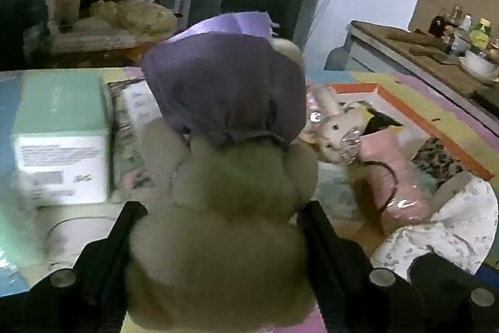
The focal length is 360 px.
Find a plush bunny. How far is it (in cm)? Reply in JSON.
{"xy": [216, 249], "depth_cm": 8.6}
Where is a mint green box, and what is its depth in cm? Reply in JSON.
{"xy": [62, 131], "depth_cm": 21.0}
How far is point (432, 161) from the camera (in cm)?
33.5
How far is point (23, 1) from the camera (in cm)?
78.9
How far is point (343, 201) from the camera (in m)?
0.258
